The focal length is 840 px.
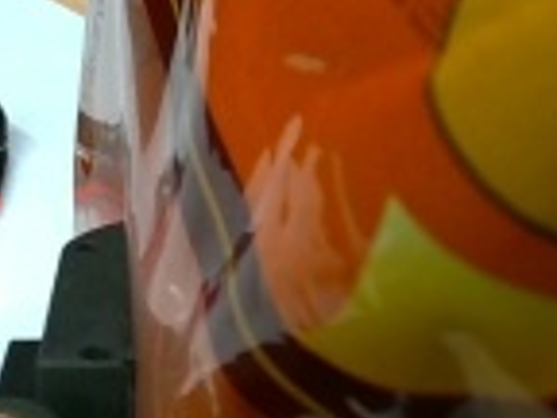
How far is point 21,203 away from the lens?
384 mm

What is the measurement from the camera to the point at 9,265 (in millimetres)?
356

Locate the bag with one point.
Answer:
[531,234]

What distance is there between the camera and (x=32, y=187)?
1.286 ft

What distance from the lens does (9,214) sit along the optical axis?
377 millimetres
